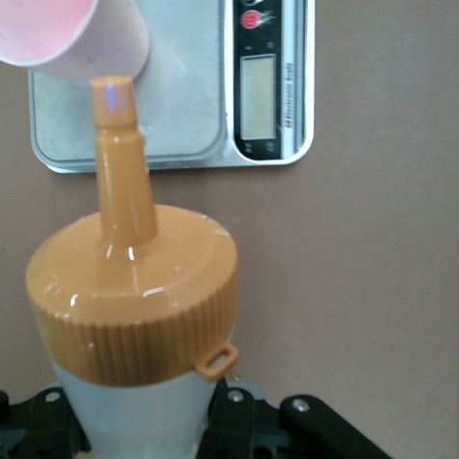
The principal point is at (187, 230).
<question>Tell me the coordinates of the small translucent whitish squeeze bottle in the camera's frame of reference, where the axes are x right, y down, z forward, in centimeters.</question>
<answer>(-1.2, 1.1, 7.7)</answer>
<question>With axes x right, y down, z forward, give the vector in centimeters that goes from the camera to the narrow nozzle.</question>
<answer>(-1.4, -1.0, 8.0)</answer>
